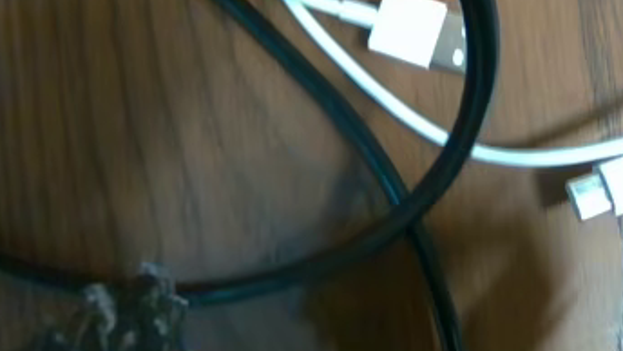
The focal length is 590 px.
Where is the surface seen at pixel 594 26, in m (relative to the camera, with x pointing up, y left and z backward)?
(0.032, -0.062, -0.118)

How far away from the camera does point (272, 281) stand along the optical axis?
134 millimetres

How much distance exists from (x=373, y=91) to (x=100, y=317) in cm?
7.0

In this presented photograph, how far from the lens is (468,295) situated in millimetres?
124

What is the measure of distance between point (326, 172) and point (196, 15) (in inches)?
1.94

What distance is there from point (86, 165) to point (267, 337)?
0.193 feet

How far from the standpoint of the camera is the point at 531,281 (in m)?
0.121

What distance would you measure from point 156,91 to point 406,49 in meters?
0.060

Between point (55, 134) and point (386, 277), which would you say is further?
point (55, 134)

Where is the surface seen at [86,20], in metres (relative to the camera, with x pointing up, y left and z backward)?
(0.038, 0.054, -0.149)

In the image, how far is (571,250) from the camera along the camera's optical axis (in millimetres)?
119

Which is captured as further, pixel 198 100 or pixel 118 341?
pixel 198 100

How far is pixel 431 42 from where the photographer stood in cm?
12.5

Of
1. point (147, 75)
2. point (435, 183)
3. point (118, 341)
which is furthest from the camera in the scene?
point (147, 75)

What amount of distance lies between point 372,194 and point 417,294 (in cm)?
2.3

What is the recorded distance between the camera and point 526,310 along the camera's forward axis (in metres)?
0.121

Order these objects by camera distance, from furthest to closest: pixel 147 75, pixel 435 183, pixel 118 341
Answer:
pixel 147 75 → pixel 435 183 → pixel 118 341

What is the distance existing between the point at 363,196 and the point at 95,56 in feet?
0.240

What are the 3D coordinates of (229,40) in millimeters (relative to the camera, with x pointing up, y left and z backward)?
(32, 19, -139)

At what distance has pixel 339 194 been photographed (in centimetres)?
13.2

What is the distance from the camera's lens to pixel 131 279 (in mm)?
143

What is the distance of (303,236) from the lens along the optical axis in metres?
0.134

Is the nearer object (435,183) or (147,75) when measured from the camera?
(435,183)
